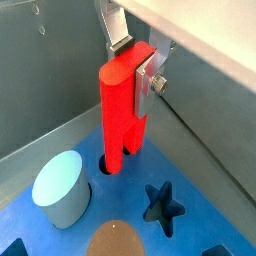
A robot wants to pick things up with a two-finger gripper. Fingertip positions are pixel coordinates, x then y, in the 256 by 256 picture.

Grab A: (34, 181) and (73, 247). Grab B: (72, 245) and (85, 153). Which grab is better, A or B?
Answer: A

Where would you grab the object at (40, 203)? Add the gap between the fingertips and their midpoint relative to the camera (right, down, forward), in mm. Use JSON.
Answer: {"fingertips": [[40, 233], [96, 173]], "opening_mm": 60, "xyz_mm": [-51, 52, 146]}

